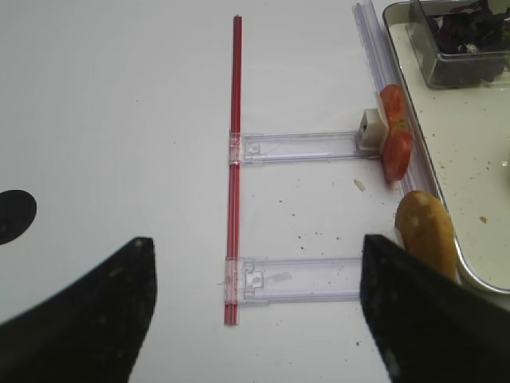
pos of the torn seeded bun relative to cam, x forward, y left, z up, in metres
(0.279, -0.119, -0.033)
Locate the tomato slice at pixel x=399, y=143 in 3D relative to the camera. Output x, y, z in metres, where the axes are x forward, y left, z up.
(0.337, -0.124, 0.026)
